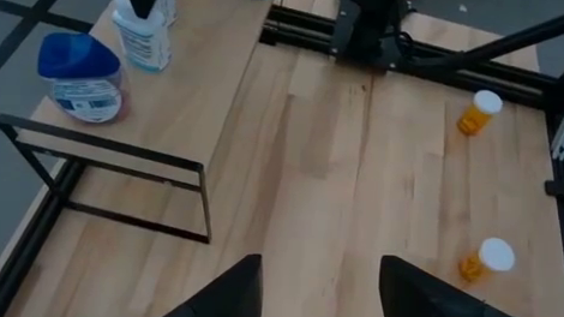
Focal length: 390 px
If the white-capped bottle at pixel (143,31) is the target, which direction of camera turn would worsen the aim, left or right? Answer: right
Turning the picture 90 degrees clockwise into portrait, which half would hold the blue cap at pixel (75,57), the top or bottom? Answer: top
